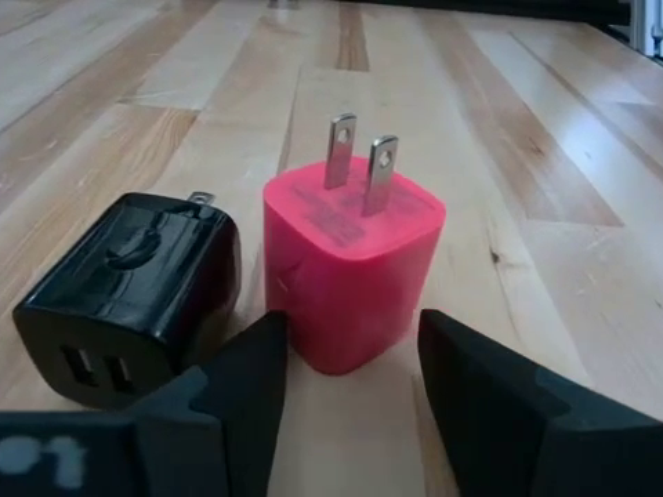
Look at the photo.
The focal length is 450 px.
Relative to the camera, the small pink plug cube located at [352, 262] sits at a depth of 0.08 meters.
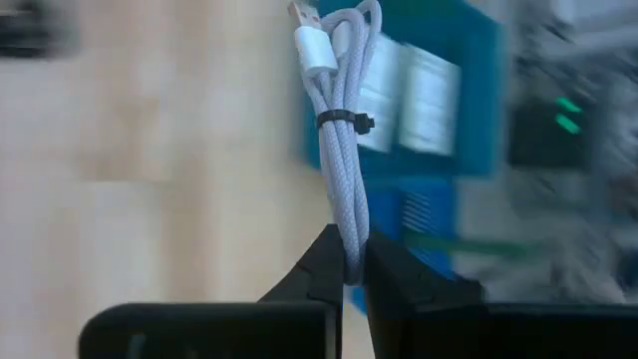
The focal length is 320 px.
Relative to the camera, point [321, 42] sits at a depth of 0.11 meters.
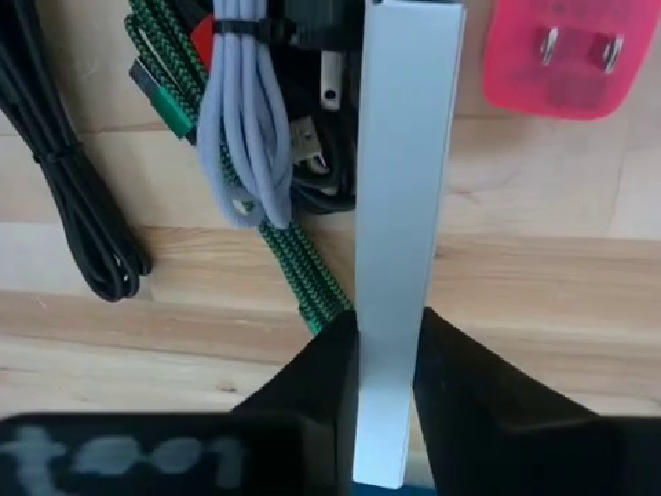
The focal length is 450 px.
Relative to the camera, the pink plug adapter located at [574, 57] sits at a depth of 0.10 meters.
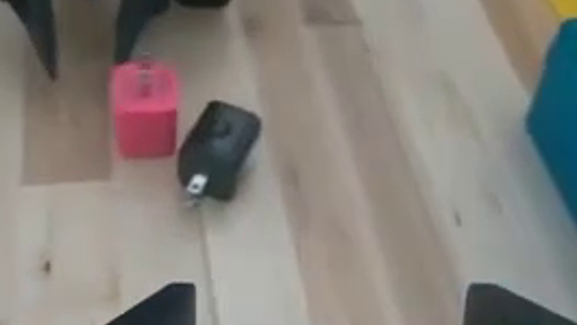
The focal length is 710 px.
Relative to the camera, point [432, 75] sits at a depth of 0.46 meters.
